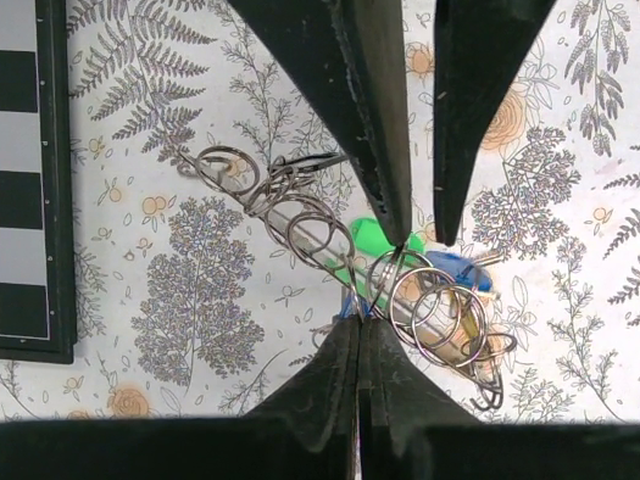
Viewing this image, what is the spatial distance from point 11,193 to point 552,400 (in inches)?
14.51

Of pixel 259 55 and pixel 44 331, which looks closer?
pixel 259 55

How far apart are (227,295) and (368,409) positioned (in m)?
0.280

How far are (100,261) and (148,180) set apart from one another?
6.4cm

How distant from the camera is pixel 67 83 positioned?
34.8 cm

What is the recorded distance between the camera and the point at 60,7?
0.335m

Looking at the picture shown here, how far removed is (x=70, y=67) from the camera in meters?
0.352

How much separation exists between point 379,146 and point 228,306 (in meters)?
0.263

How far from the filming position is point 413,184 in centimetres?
32.4

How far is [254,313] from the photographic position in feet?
1.152

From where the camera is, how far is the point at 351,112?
0.330 ft

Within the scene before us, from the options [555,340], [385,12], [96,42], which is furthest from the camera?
[96,42]

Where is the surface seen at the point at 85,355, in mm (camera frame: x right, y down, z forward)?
(-160, 80, 375)

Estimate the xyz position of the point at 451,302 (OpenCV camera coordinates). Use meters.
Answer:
(0.084, 0.040, 0.324)

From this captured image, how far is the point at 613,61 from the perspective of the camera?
29.7cm

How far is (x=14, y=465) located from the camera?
3.3 centimetres

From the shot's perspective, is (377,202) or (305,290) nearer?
(377,202)

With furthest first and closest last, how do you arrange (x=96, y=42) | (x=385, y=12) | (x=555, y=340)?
(x=96, y=42), (x=555, y=340), (x=385, y=12)

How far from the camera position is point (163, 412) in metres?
0.370

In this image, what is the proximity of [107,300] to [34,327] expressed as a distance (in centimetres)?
4.6

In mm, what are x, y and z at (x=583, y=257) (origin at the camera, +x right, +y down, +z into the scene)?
(165, 11, 311)

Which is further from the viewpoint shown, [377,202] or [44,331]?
[44,331]

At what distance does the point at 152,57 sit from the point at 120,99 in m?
0.034
